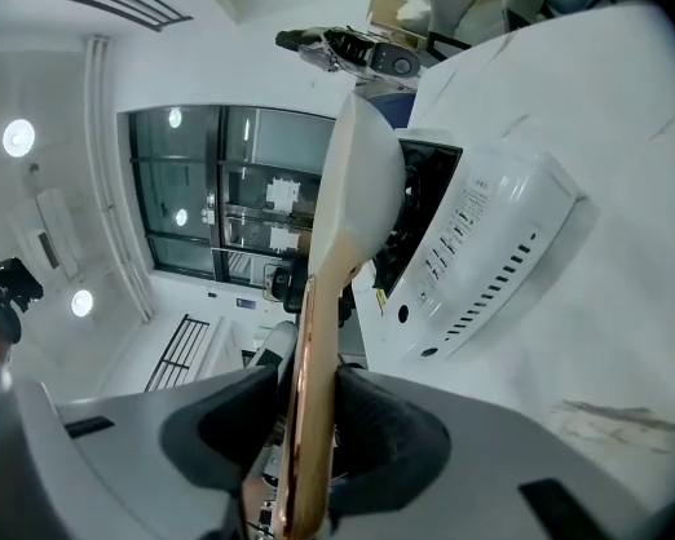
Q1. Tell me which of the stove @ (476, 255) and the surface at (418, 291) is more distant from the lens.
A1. The surface at (418, 291).

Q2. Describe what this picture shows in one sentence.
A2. A gripper with dark fingers holds a pale-headed utensil with a wooden-looking handle beside a white appliance on a marble-patterned surface, in a bright room with a dark-framed window or door.

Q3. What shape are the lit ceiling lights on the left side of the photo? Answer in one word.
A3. Round

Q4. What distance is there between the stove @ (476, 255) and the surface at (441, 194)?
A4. 9 centimeters.

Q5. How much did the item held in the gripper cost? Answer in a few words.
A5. Can't tell from the photo.

